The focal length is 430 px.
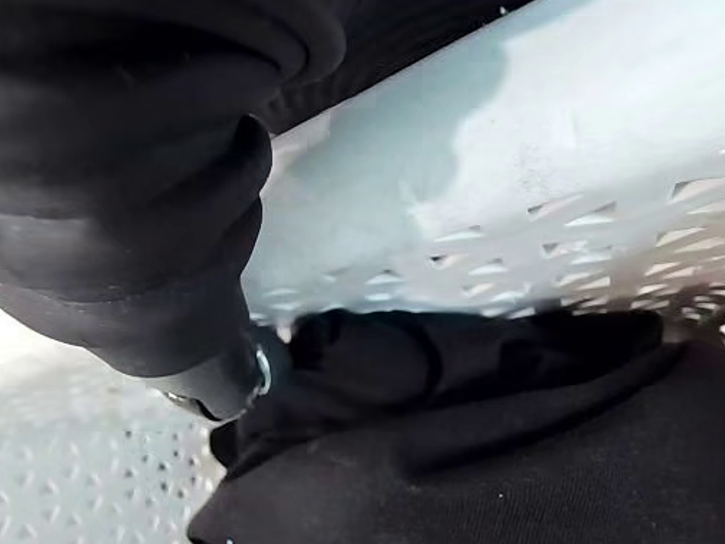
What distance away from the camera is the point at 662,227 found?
0.092 m

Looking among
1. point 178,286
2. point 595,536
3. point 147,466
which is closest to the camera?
point 178,286

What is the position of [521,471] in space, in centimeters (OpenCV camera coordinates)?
(4.1, 5.1, 11.0)

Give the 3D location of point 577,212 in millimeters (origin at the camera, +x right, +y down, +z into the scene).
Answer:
(39, -11, 80)

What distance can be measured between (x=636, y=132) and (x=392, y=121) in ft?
0.126

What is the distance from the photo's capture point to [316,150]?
8.3 cm

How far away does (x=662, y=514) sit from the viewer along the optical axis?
101mm

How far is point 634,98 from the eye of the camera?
0.216ft

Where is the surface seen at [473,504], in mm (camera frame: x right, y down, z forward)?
(28, 58, 106)

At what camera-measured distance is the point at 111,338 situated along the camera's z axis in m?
0.065

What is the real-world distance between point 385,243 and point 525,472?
0.072m

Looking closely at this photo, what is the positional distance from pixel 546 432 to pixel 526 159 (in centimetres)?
8.1

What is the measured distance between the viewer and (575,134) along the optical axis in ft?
0.227

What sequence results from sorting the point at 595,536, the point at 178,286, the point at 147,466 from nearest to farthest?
1. the point at 178,286
2. the point at 595,536
3. the point at 147,466

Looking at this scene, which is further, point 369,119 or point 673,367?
point 673,367

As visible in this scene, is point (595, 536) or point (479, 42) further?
point (595, 536)

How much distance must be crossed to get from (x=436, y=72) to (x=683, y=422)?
11.3cm

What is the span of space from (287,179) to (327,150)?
0.033 feet

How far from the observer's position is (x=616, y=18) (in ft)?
0.213

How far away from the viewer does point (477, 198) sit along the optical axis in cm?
7.7

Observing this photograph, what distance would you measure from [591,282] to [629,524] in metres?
0.061

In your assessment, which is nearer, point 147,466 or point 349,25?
point 349,25

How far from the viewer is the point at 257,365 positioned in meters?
0.098
